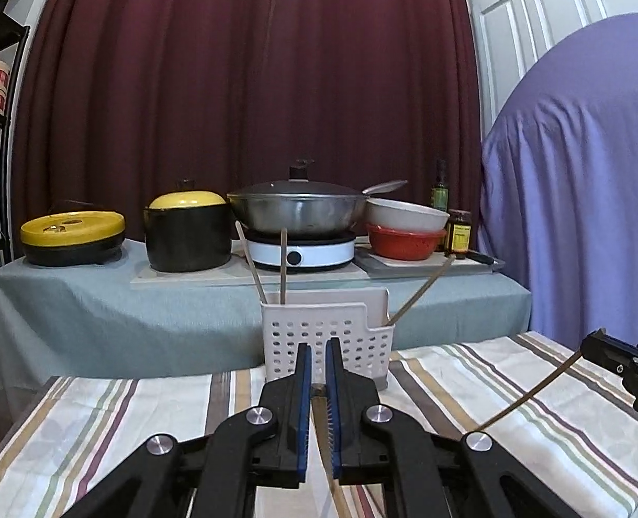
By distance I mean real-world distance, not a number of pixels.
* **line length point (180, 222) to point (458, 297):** 0.616 metres.
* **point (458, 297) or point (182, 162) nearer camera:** Point (458, 297).
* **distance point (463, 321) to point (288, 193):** 0.464 metres.
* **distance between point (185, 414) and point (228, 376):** 0.112 metres.
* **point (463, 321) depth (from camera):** 0.653 metres.
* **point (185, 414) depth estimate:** 0.372 metres.
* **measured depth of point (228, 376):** 0.475 metres.
